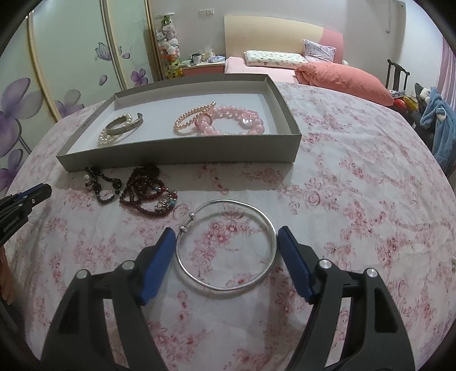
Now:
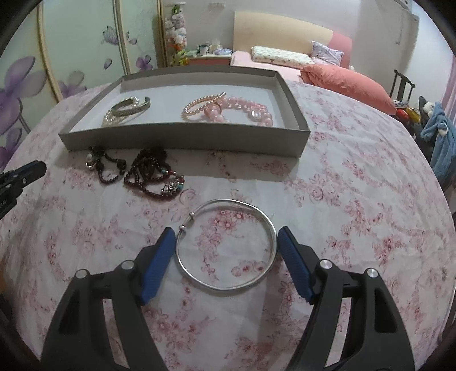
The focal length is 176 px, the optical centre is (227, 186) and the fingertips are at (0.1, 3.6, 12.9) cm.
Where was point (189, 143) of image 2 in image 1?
[180, 158]
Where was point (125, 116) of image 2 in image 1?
[119, 134]
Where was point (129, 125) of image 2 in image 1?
[123, 144]
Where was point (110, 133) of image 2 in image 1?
[105, 153]
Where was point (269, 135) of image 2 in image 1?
[260, 143]
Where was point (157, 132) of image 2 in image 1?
[150, 148]
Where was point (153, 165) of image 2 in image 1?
[145, 183]
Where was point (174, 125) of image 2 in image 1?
[166, 141]
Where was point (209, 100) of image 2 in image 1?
[199, 112]
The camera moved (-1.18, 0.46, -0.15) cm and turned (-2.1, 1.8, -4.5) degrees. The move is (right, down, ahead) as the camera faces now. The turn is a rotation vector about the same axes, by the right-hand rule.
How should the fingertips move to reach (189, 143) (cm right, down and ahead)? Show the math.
Match in image 1: (180, 158)
Lens distortion: small
Corrected for the turn = (180, 158) rotated by (2.1, -1.8, 4.5) degrees = (176, 147)
Parallax in x = 176 - 189 = -13 px
Pixels from centre = 176 - 227 = -51 px
Depth = (focal length × move right - pixels from centre × move ahead) / parallax = (176 × (-1.18) - (-51) × (-0.15)) / (-13) = (-207.68 - 7.65) / (-13) = -215.33 / (-13) = 16.6 cm
Right of the camera ≈ -3.7 cm
Down from the camera ≈ -4.2 cm
Offset = (right, down, depth) - fingertips = (-3.7, -4.2, 16.6) - (0.1, 3.6, 12.9) = (-3.8, -7.8, 3.7) cm
Between the fingers? no
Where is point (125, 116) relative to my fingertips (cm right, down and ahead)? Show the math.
Match in image 1: (119, 134)
Lens distortion: too large to triangulate
Depth by eye ≈ 20.5 cm
Right of the camera ≈ -14.4 cm
Down from the camera ≈ -9.9 cm
Offset = (right, down, depth) - fingertips = (-14.4, -9.9, 20.5) - (0.1, 3.6, 12.9) = (-14.5, -13.5, 7.6) cm
Between the fingers? no
